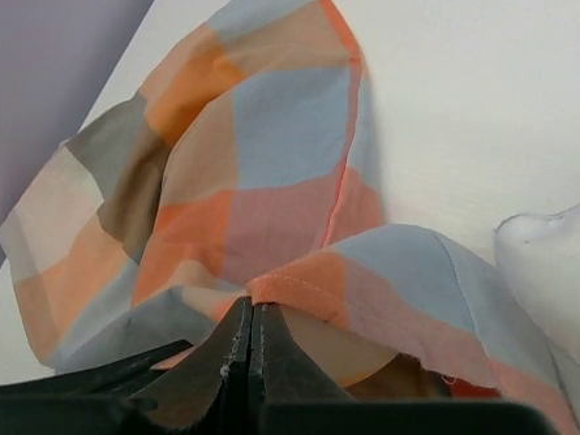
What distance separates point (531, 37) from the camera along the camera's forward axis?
38.6cm

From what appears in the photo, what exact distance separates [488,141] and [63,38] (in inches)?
18.78

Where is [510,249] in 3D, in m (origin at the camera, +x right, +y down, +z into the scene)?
(0.092, 0.013, 0.217)

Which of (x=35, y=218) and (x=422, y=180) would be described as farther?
(x=35, y=218)

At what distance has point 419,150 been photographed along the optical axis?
39.0cm

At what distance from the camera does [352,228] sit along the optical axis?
352 mm

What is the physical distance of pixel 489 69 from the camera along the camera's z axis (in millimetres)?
390

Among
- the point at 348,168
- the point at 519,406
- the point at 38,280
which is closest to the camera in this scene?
the point at 519,406

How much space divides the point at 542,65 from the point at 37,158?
533 mm

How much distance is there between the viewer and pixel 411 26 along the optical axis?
0.436 m

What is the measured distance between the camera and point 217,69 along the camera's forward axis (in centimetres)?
48.1

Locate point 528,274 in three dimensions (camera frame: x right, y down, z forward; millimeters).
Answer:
(94, 22, 204)

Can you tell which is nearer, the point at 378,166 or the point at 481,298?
the point at 481,298

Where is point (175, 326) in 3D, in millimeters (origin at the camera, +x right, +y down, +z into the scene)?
(-50, 47, 221)

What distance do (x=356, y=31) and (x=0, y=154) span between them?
409mm

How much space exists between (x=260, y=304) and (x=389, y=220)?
25.7 centimetres

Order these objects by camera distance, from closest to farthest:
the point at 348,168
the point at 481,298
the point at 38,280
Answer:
the point at 481,298, the point at 348,168, the point at 38,280

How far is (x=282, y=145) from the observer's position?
423mm

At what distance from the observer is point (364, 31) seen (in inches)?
17.91

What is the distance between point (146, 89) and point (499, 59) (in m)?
0.335

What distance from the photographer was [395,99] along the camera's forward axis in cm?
41.6

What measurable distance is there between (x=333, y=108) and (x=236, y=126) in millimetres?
81
